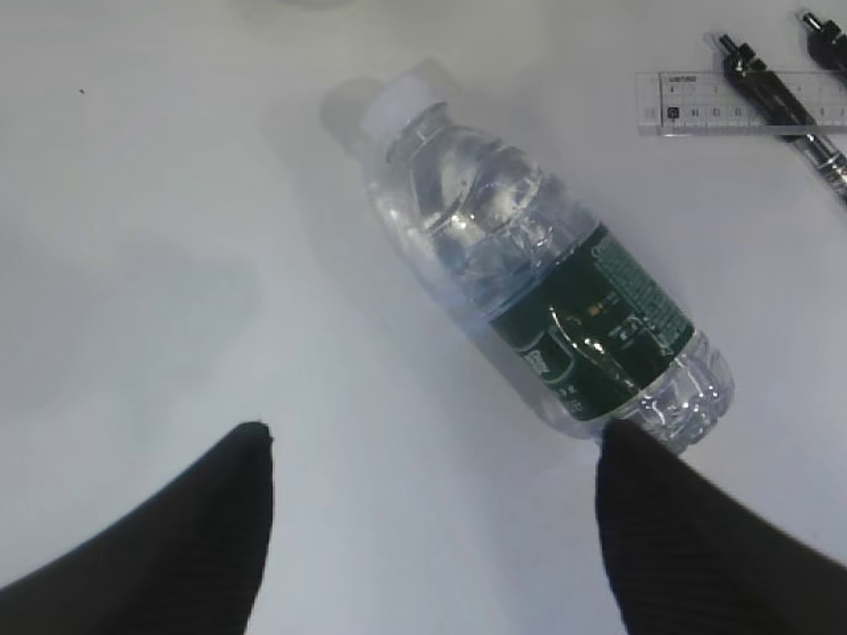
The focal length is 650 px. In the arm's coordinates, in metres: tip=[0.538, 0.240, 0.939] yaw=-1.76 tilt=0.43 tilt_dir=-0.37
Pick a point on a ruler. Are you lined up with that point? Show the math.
Ruler: pixel (680, 105)
Spot straight below the gripper: (399, 389)
Gap right in the picture ~ 0.126 m
Gap up in the picture ~ 0.130 m
Picture right, in the arm's axes = (cos(yaw), sin(yaw)) = (cos(-1.76), sin(-1.76)) = (-0.188, -0.982)
Picture up, in the arm's axes = (-sin(yaw), cos(yaw)) = (0.982, -0.188)
Move = gap right * picture right + gap up * picture up = 0.126 * (-0.188, -0.982) + 0.130 * (0.982, -0.188) = (0.104, -0.148) m
Goal = tip + move = (0.538, 0.240) + (0.104, -0.148) = (0.642, 0.092) m
Length of the move = sqrt(0.104**2 + (-0.148)**2) = 0.181 m
Lined up (within 0.02 m)? 0.181 >= 0.02, so no
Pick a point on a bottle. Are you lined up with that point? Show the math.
Bottle: pixel (486, 225)
Spot straight below the gripper: (399, 389)
Gap right in the picture ~ 0.029 m
Gap up in the picture ~ 0.066 m
Picture right, in the arm's axes = (cos(yaw), sin(yaw)) = (cos(-1.76), sin(-1.76)) = (-0.188, -0.982)
Picture up, in the arm's axes = (-sin(yaw), cos(yaw)) = (0.982, -0.188)
Move = gap right * picture right + gap up * picture up = 0.029 * (-0.188, -0.982) + 0.066 * (0.982, -0.188) = (0.059, -0.041) m
Goal = tip + move = (0.538, 0.240) + (0.059, -0.041) = (0.597, 0.199) m
Length of the move = sqrt(0.059**2 + (-0.041)**2) = 0.072 m
Lined up (within 0.02 m)? 0.072 >= 0.02, so no
